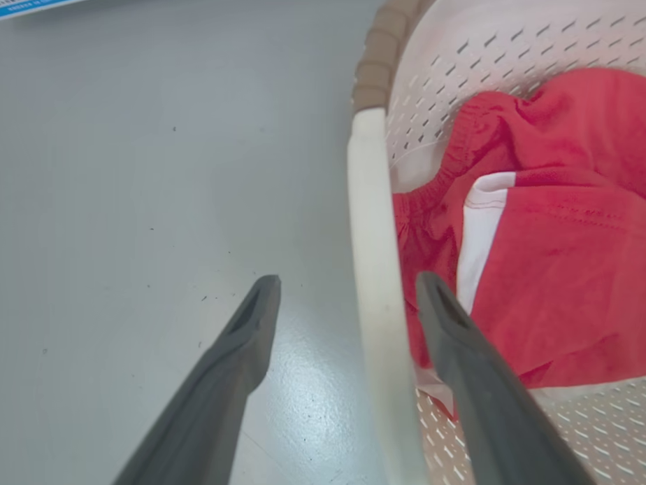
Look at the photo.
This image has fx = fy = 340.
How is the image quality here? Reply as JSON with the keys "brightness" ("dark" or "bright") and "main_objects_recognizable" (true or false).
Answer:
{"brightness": "bright", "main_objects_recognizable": true}
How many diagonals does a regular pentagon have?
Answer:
A regular pentagon has five diagonals.
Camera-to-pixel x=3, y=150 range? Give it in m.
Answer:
around 0.238 meters
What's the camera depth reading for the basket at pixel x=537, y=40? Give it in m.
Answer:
around 0.142 meters
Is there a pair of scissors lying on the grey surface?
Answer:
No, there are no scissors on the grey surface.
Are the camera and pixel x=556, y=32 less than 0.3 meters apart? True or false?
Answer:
true
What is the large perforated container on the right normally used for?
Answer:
It is a basket, normally used for holding or carrying things such as laundry.
